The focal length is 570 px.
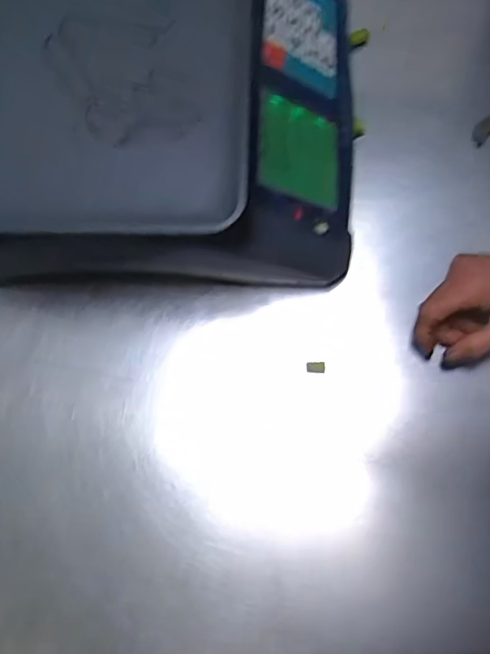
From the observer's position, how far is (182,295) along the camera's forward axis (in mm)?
527

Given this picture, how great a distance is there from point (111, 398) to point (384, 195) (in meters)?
0.319

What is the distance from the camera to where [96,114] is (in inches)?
17.13

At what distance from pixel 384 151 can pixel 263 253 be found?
0.193 m

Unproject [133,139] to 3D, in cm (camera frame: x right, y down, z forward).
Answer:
(-8.1, -14.3, 43.6)

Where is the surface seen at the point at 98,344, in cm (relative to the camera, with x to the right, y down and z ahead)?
(-12.8, 1.3, 53.5)

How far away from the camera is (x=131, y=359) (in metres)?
0.536

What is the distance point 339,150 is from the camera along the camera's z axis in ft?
1.713

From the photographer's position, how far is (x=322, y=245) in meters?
0.487

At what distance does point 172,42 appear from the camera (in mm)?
443

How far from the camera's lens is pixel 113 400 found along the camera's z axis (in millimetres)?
535

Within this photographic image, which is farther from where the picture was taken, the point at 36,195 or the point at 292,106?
the point at 292,106

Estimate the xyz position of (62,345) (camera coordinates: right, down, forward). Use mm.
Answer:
(-159, 14, 536)

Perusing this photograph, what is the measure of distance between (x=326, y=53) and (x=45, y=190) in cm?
29.5

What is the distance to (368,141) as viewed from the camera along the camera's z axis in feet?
1.822

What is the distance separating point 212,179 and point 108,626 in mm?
367

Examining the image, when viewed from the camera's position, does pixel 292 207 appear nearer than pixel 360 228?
Yes

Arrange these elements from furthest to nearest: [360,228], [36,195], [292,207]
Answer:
[360,228], [292,207], [36,195]

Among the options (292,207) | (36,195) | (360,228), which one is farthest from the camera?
(360,228)

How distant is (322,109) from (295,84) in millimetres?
34

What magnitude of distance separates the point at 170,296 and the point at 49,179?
148 millimetres

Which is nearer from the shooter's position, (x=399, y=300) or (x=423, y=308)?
(x=423, y=308)

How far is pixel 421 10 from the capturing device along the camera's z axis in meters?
0.625
